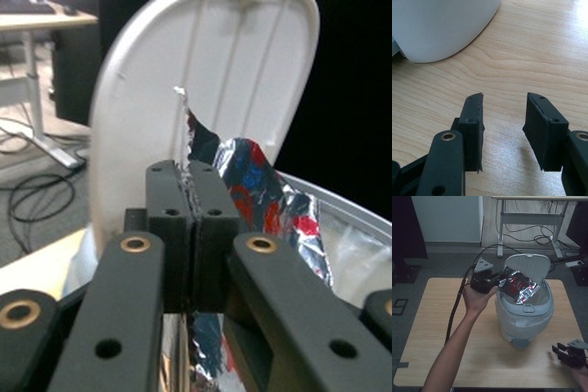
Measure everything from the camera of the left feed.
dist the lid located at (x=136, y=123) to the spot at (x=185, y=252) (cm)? 6.7 cm.
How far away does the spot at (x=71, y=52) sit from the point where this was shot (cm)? 169.1 cm.
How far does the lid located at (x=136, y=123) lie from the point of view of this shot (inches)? 5.3 in.
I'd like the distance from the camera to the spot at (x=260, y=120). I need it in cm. 22.6 cm.
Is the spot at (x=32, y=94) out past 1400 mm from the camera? Yep.
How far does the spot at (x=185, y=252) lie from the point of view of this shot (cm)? 8.6 cm.
